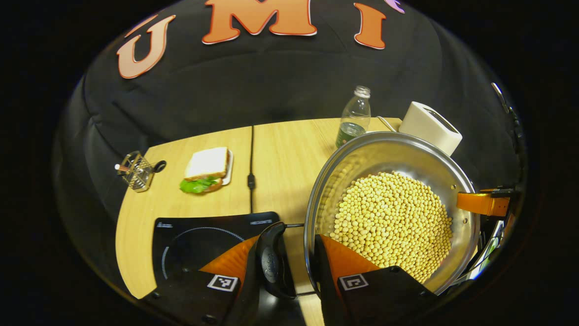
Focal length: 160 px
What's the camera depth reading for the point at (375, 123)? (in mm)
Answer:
570 mm
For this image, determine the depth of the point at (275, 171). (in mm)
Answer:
368 mm
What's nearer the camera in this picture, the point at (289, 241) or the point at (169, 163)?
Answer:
the point at (289, 241)
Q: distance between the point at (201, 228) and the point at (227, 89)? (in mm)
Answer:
450 mm
